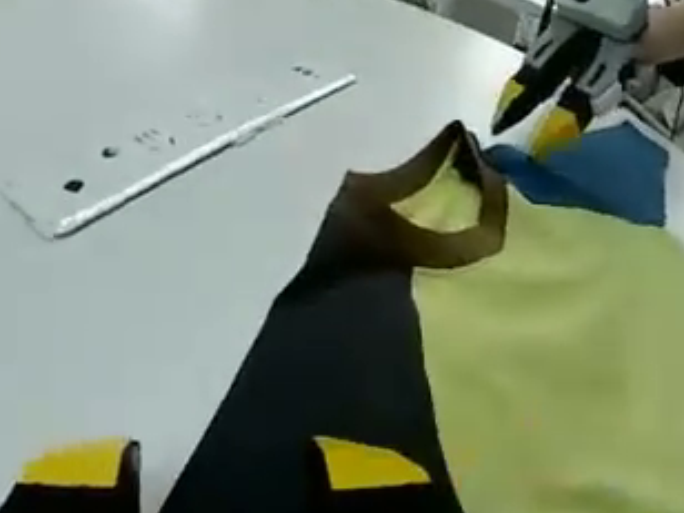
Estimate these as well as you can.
How far is point (x=332, y=389) from where the picture was taken? about 16.2 centimetres
Judging from the image, how far is point (x=220, y=374) from point (x=54, y=440)? about 6.3 centimetres
Between point (x=220, y=374) and point (x=54, y=440), which is further from where the shot was taken? point (x=220, y=374)
Point (x=283, y=125) or point (x=167, y=143): which one is farther away from the camera? point (x=283, y=125)
Let me know the depth of point (x=305, y=132). about 29.9 centimetres
Tell me how far into the scene point (x=116, y=369) sits, measured from the camera. about 14.7 centimetres
